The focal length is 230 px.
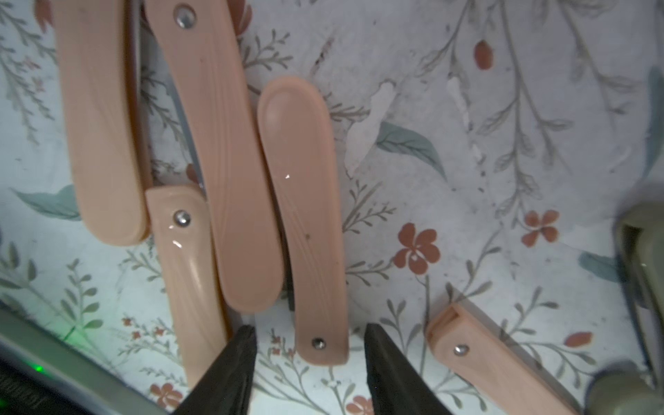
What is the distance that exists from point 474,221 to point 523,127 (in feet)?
0.11

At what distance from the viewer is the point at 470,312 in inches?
3.78

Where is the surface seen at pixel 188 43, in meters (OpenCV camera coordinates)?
(-0.038, -0.046, 0.070)

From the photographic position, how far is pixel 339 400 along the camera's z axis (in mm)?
106

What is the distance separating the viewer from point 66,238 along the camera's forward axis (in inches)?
3.73

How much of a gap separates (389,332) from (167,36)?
0.13m

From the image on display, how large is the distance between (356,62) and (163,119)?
0.229 feet

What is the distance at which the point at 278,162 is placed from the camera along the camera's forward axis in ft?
0.25

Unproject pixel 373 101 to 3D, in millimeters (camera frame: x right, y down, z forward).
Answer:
(20, -34, 81)

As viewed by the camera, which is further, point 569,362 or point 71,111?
point 569,362

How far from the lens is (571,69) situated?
0.08m

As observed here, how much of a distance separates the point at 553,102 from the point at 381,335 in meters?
0.10

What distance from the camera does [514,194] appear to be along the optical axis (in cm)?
8.6

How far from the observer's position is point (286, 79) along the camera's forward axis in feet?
0.23

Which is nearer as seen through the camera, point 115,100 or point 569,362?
point 115,100

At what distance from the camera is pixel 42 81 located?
0.268ft

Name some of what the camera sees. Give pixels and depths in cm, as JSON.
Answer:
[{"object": "peach-pink fruit knife", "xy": [305, 215], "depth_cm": 7.8}]

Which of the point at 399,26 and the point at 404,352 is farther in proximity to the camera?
the point at 404,352
